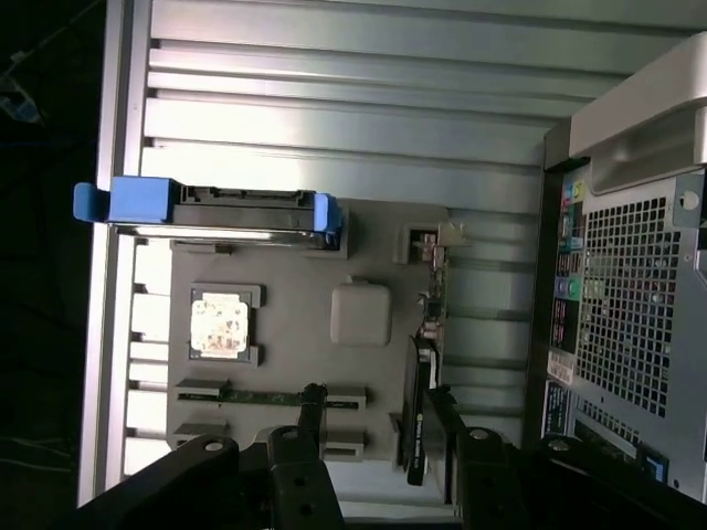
**Question:** How far is pixel (280, 41) from me, looking through this camera?
**Answer:** 35.1 centimeters

**Question:** How far from the camera would you say pixel (168, 212) is?
**Answer:** 19.5 centimeters

**Question:** Please tell me the depth of pixel (298, 437) as seen from the camera.
**Answer:** 10.5 centimeters

**Question:** Tell me which of pixel (417, 136) and pixel (101, 30) is more distant from the lens.
**Answer:** pixel (101, 30)

**Question:** So how far away from us is pixel (355, 23) in this picture?
**Answer:** 34.9 centimeters

